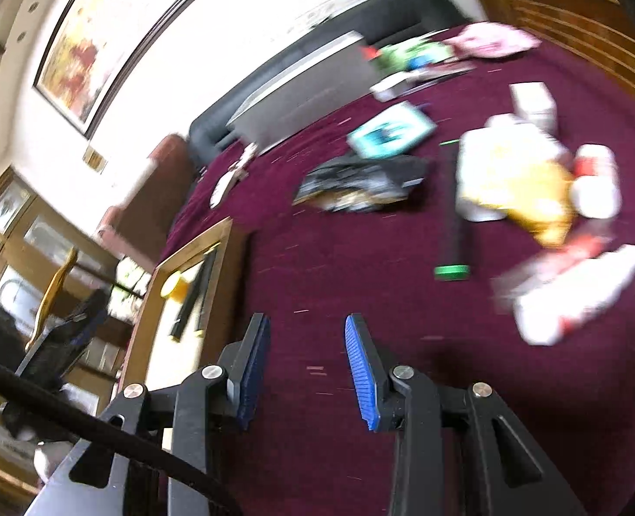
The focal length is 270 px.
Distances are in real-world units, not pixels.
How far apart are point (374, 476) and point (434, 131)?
1.052 feet

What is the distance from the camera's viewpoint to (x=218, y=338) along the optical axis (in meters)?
0.24

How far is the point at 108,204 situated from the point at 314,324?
291.7cm

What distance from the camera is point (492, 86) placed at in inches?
9.34

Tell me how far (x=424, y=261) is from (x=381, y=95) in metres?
0.30

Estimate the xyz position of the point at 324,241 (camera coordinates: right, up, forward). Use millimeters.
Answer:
(6, 16, 264)

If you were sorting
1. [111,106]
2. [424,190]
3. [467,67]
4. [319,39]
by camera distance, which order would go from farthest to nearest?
[111,106]
[319,39]
[467,67]
[424,190]

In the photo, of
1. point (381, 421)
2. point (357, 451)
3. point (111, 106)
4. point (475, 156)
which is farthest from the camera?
point (111, 106)

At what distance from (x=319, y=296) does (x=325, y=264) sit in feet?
0.10

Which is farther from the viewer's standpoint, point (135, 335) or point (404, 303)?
point (135, 335)

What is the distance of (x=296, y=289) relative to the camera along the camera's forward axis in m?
0.25

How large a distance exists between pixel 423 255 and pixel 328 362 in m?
0.11

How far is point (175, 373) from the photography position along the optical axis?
0.28 meters

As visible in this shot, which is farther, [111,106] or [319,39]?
[111,106]

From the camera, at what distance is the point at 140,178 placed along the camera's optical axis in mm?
1254

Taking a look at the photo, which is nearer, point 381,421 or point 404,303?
point 381,421

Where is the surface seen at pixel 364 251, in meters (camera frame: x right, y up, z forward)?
(0.041, 0.006, 0.228)

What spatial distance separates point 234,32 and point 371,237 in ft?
5.45

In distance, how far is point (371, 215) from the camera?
24.7cm

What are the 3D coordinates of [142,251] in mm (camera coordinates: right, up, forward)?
(-923, 30, 1199)

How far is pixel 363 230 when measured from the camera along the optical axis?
9.54 inches

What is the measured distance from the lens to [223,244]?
0.31 meters

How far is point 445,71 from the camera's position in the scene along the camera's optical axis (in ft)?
0.97
